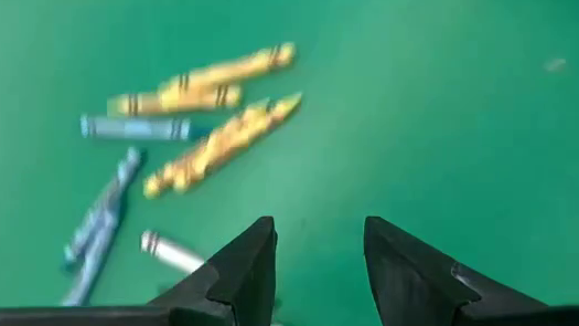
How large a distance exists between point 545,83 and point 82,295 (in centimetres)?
31.3

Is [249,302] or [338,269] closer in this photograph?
[249,302]

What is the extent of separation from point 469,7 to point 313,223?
0.170 meters

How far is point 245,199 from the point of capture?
0.222 m

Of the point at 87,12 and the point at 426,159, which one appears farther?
the point at 87,12

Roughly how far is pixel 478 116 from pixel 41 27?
31.7 centimetres

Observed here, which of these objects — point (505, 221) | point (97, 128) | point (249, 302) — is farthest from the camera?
point (97, 128)

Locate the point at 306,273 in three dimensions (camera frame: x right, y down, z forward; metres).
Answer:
(0.010, 0.065, 0.208)

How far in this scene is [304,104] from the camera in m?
0.229

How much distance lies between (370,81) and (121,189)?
6.89 inches

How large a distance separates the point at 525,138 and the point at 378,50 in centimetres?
10.2

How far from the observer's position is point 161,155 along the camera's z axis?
0.762 ft

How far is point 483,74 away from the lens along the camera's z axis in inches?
8.69

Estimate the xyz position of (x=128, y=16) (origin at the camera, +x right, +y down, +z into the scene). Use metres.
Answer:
(-0.118, -0.108, 0.262)

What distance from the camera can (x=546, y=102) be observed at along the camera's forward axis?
212 millimetres

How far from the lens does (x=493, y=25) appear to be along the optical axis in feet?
0.742

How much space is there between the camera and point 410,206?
8.24 inches

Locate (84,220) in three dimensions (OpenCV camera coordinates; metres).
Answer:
(-0.135, 0.038, 0.232)

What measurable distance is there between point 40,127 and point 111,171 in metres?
0.069

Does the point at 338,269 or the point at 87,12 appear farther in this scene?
the point at 87,12

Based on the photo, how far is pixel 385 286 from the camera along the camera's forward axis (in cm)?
8.7

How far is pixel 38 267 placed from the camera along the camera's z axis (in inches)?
9.01

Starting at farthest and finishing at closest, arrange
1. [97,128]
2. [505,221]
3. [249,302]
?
[97,128]
[505,221]
[249,302]
